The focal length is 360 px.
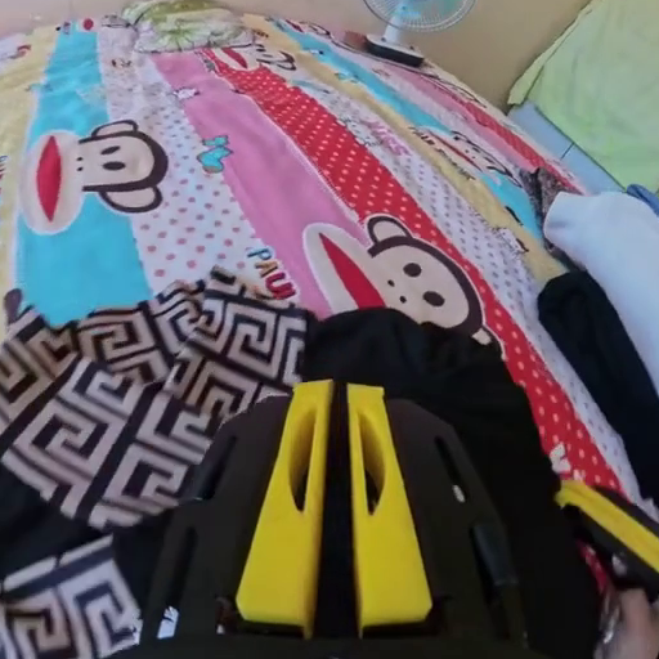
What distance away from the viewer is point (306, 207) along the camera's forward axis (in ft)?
1.234

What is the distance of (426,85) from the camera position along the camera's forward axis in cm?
90.8

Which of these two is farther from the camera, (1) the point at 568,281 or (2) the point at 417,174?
(2) the point at 417,174

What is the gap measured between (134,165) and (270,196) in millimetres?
159

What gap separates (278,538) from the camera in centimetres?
6.7

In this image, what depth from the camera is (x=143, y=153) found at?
36.9cm

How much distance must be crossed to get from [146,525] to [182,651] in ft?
0.467

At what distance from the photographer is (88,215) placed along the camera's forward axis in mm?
291

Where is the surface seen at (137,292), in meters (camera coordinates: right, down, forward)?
(-0.147, -0.032, 0.258)

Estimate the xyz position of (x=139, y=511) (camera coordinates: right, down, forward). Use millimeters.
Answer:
(-101, 91, 158)

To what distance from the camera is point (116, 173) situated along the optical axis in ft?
1.102

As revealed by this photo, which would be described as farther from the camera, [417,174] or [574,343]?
[417,174]

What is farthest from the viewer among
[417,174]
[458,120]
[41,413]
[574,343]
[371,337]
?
[458,120]

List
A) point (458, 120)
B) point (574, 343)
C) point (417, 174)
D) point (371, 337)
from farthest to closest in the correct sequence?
point (458, 120) > point (417, 174) > point (574, 343) > point (371, 337)

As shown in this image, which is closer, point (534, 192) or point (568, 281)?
point (568, 281)

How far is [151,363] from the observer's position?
0.712 feet

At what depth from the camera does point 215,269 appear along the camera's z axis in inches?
10.63

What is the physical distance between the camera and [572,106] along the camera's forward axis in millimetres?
1405

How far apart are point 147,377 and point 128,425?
0.124 feet

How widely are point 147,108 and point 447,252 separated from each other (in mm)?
460

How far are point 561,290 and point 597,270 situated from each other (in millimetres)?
53

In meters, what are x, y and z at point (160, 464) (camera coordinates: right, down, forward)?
(-0.095, 0.071, 0.178)

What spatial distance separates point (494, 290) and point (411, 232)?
0.378 feet
